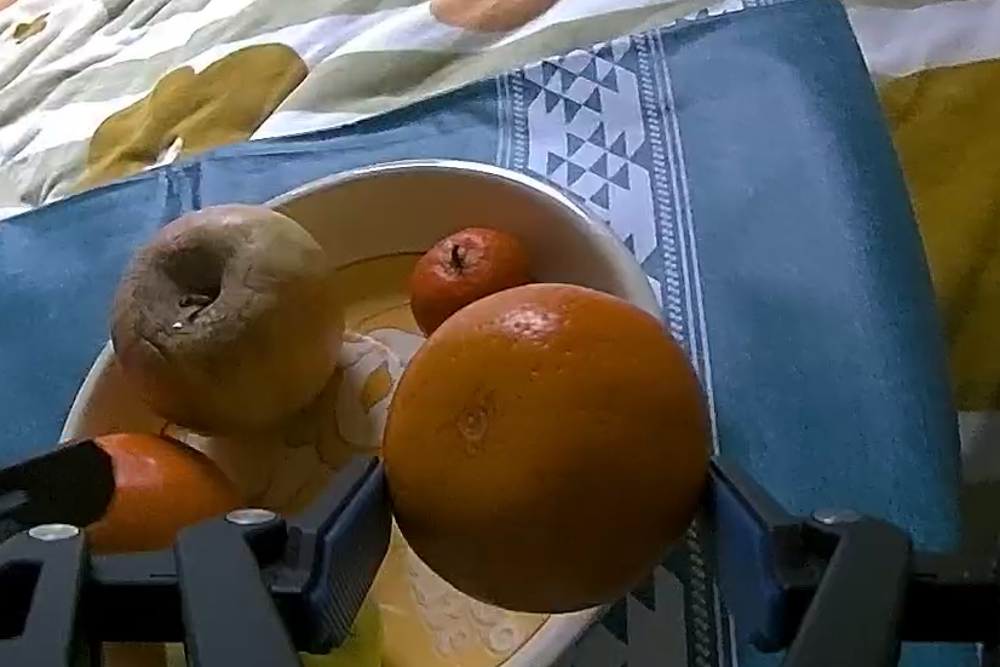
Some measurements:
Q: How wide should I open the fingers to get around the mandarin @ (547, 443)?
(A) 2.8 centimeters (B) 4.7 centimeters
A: B
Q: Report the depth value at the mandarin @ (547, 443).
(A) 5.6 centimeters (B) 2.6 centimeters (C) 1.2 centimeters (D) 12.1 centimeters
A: D
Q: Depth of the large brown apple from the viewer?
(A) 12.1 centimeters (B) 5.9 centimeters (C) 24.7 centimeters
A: C
